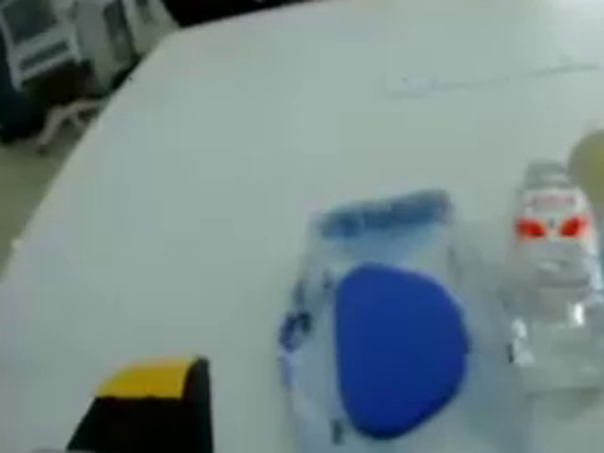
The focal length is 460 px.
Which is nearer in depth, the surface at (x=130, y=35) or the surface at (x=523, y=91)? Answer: The surface at (x=523, y=91).
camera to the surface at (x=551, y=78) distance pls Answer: 472mm.
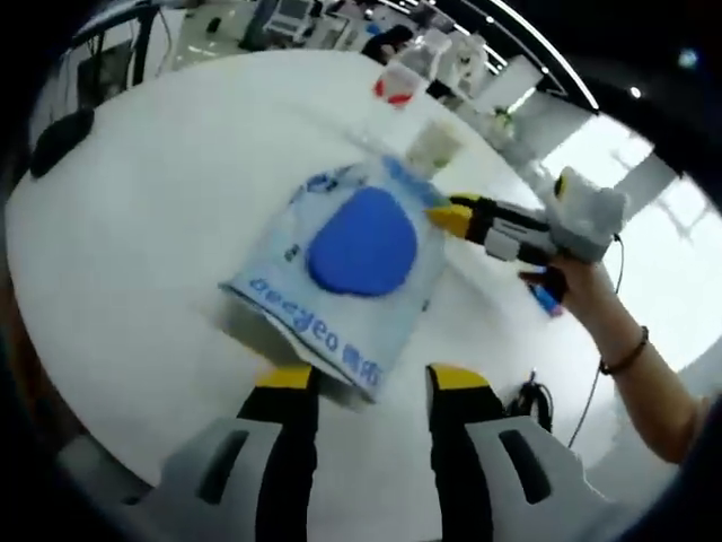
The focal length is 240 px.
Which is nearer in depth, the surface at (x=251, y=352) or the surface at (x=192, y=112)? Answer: The surface at (x=251, y=352).
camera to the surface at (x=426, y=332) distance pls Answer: 177mm.
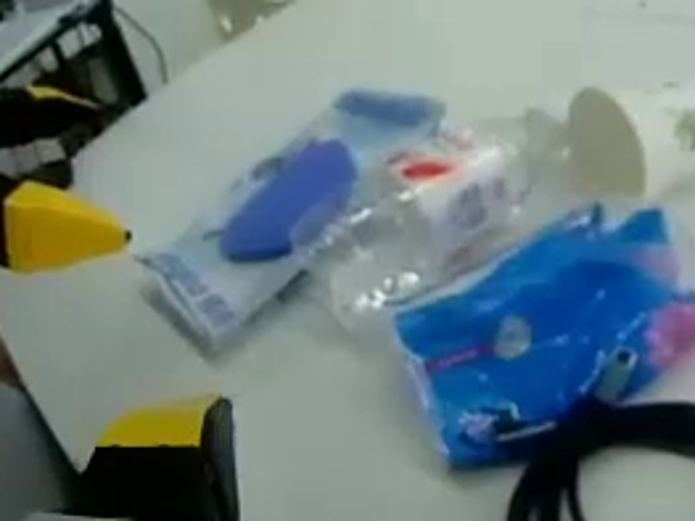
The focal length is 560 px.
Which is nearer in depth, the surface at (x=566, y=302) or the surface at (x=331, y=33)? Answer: The surface at (x=566, y=302).
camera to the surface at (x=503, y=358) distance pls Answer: 222mm.
